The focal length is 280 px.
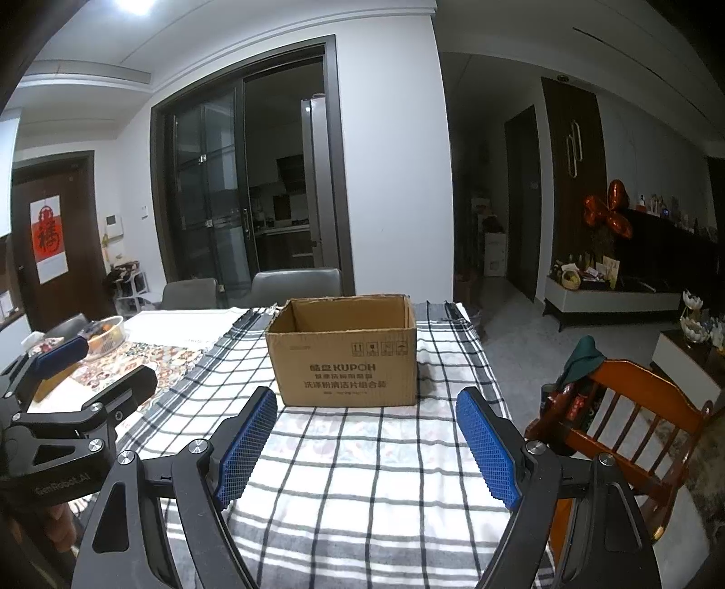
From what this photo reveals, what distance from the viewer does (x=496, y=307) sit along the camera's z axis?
100.96 inches

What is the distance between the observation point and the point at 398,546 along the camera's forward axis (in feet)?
0.753

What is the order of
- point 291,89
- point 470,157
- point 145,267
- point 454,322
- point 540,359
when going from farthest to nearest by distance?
1. point 470,157
2. point 291,89
3. point 145,267
4. point 540,359
5. point 454,322

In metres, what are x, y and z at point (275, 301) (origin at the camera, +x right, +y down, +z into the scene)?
(-0.332, -0.040, 0.986)

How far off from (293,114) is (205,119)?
1886mm

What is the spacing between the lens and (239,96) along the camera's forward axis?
1344 mm

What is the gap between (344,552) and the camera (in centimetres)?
22.5

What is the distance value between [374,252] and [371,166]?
50.4 cm

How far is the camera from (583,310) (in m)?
1.871

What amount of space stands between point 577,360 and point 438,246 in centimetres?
120.8

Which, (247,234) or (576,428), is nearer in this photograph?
(576,428)

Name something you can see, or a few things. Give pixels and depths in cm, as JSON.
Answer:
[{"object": "cardboard box", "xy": [345, 363], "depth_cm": 42.3}]

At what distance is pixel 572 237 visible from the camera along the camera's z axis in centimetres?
198.6

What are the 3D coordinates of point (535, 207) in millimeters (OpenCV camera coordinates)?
(1754, -1091, 2370)

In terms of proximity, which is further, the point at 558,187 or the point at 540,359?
the point at 558,187

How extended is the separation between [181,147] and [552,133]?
3.095 meters

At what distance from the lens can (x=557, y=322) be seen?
214.1 centimetres

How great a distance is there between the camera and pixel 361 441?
0.395 metres
